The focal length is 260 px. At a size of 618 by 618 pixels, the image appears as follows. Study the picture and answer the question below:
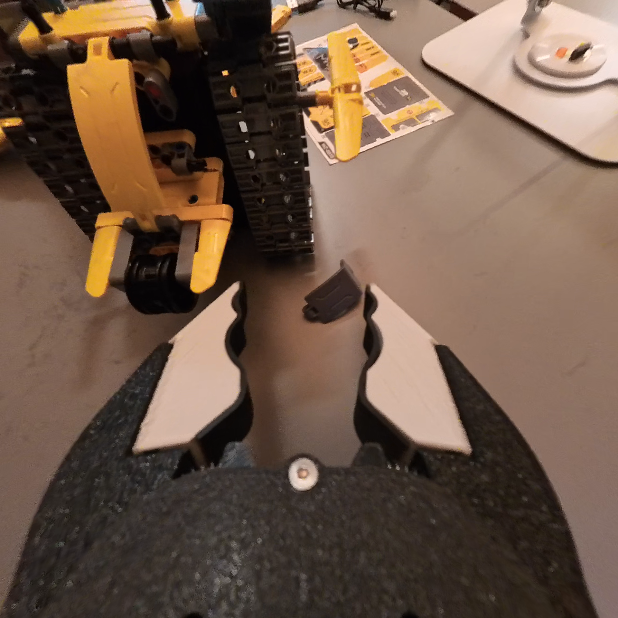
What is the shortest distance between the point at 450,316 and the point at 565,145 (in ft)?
0.629

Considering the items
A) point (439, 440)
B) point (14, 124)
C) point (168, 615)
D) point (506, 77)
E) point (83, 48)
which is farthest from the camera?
point (506, 77)

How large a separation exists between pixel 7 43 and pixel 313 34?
332 millimetres

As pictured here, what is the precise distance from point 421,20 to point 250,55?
1.109 ft

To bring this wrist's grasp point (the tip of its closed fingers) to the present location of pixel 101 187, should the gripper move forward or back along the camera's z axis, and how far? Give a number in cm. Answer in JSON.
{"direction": "back", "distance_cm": 4.3}

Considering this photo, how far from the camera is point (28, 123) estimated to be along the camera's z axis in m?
0.124

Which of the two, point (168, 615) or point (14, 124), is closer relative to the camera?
point (168, 615)

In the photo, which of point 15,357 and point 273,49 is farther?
point 15,357

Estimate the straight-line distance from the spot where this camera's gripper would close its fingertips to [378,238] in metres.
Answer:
0.083

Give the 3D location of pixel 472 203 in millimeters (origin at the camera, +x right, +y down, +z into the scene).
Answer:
(129, -83, 204)

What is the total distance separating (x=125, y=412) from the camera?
68mm

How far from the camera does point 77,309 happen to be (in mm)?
199

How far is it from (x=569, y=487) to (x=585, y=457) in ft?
0.061

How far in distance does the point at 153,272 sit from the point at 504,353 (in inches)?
7.99

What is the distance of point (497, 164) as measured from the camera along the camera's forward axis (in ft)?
0.709

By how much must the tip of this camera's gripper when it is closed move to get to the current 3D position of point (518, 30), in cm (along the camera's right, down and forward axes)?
(22.1, -27.9, 12.1)

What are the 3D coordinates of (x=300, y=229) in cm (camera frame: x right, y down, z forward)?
(-0.6, -5.0, 16.3)

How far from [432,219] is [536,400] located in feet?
0.453

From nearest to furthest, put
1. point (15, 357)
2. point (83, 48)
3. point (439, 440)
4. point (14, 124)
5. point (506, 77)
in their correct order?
point (439, 440), point (83, 48), point (14, 124), point (15, 357), point (506, 77)

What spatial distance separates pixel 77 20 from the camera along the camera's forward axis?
0.104 m

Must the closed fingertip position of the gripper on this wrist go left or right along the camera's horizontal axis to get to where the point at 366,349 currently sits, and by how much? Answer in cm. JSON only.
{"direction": "right", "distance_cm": 2.8}

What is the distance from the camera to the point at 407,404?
7.0 centimetres

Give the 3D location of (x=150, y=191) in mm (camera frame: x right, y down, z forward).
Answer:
(-68, -50, 111)

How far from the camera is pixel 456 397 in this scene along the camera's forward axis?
0.072 metres

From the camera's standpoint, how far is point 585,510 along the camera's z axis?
0.426 ft

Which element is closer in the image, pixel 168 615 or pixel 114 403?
pixel 168 615

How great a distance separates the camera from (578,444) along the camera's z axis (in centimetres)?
14.0
